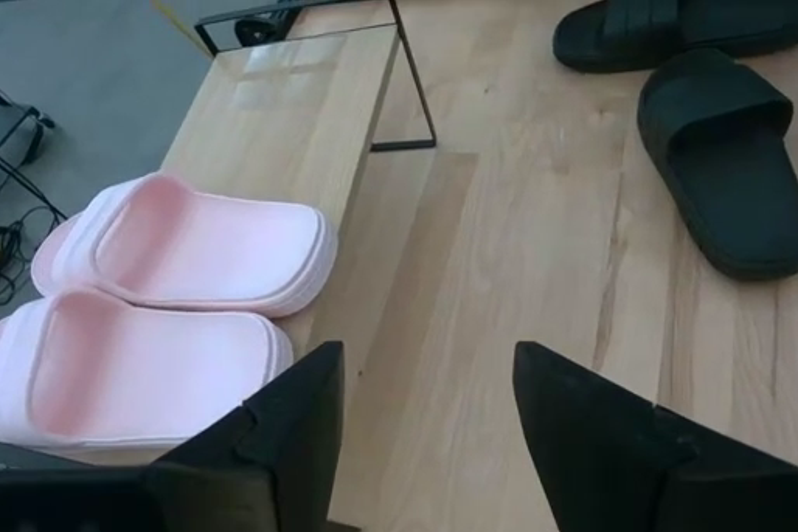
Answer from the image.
Width of the black slide at (714, 115) please.
9.5 centimetres.
